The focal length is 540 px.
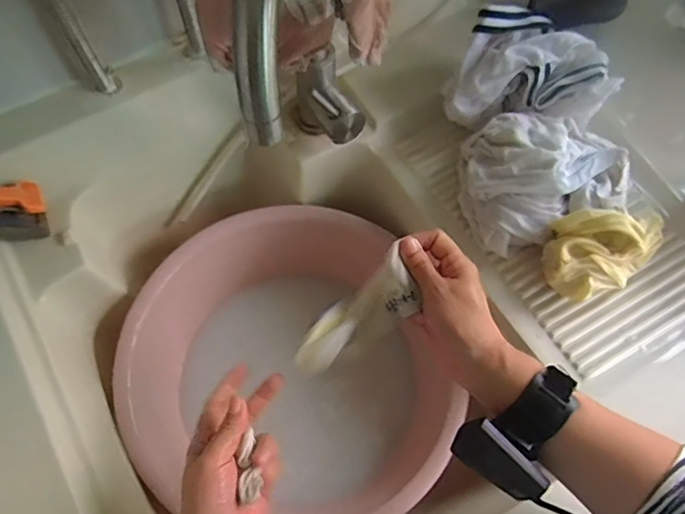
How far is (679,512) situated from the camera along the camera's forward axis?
0.332m

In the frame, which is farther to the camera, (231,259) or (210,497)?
(231,259)

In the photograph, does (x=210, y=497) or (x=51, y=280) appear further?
(x=51, y=280)

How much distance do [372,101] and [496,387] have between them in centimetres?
36.1

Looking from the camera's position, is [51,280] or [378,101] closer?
[51,280]

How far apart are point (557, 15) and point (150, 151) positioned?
0.506 meters

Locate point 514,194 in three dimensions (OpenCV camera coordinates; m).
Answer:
(0.163, -0.057, 0.517)

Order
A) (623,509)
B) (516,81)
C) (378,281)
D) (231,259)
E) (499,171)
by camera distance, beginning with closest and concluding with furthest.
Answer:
(623,509) < (378,281) < (499,171) < (516,81) < (231,259)

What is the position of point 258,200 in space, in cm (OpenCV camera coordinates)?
(-10.7, -7.0, 70.6)

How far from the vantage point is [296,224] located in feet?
2.104

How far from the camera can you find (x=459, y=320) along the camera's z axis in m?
0.400

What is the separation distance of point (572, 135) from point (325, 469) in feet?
1.486

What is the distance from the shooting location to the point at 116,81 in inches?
22.86

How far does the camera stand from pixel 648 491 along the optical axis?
0.347 metres

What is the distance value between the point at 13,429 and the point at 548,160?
0.525 metres

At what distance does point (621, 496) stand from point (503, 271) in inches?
9.62

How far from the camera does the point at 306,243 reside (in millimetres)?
651

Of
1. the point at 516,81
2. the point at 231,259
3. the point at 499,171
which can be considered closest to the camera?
the point at 499,171

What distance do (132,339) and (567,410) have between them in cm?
43.5

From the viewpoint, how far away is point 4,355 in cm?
48.0

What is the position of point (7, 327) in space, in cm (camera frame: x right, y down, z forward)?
(-30.8, 6.7, 49.4)

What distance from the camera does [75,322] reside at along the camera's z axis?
0.560 meters

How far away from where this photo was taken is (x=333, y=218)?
2.089 ft
